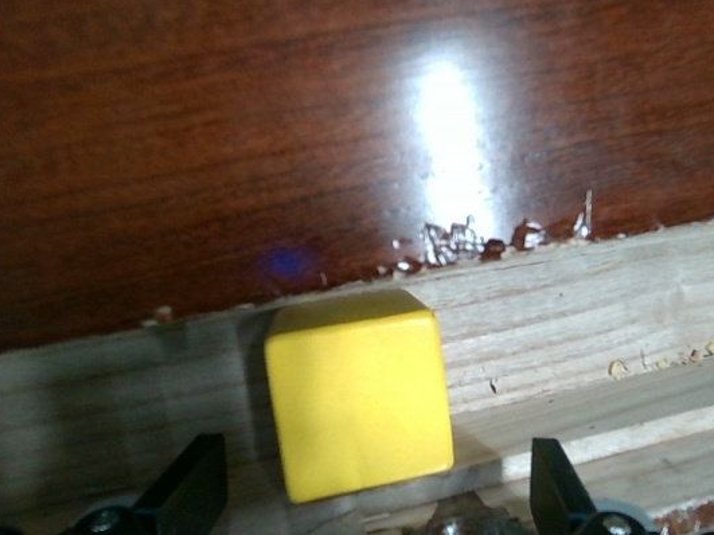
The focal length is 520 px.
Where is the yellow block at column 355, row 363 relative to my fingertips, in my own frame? 6 millimetres to the left, 34 millimetres up and 16 millimetres back.
